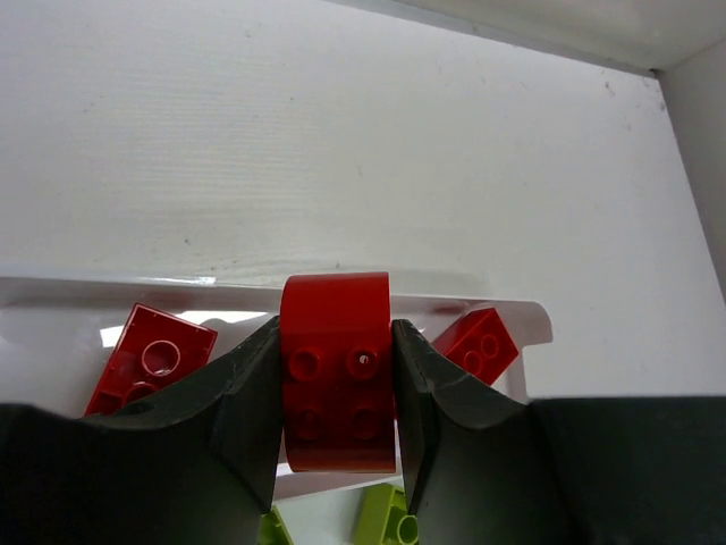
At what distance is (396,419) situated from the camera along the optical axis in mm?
127

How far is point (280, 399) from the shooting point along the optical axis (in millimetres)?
120

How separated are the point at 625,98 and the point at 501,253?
0.877 feet

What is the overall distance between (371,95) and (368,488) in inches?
8.53

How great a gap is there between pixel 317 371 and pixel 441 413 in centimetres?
6.2

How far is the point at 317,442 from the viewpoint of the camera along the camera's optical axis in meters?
0.127

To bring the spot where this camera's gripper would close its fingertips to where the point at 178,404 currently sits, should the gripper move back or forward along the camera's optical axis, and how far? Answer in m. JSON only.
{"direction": "back", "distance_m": 0.073}

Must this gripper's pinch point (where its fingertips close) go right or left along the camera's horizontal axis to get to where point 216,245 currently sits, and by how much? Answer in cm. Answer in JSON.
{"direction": "left", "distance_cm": 6.2}

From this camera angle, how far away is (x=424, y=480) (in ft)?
0.251

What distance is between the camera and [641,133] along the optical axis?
0.435 metres

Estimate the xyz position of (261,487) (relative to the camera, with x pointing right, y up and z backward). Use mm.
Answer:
(-23, -46, -98)

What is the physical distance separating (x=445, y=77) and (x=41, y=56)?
0.229m

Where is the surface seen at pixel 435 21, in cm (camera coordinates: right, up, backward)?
(4.9, 18.1, -31.0)

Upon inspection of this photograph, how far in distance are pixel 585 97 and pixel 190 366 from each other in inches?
15.73

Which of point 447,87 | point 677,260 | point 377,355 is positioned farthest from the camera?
point 677,260

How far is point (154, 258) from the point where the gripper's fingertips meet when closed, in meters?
0.095

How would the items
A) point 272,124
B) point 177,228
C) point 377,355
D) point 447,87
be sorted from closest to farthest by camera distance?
point 377,355 < point 177,228 < point 272,124 < point 447,87

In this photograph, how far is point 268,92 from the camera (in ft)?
0.758

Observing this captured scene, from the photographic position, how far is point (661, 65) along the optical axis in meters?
0.480

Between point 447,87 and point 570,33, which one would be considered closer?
point 447,87

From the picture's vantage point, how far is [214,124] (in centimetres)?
21.3

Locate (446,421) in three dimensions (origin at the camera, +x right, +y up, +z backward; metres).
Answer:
(0.012, -0.020, -0.063)

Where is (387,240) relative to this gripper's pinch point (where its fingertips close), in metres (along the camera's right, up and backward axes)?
(0.018, 0.038, -0.101)

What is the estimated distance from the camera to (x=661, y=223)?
0.419 metres

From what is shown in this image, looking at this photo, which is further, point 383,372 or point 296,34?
point 296,34

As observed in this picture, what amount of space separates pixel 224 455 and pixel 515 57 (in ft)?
1.224
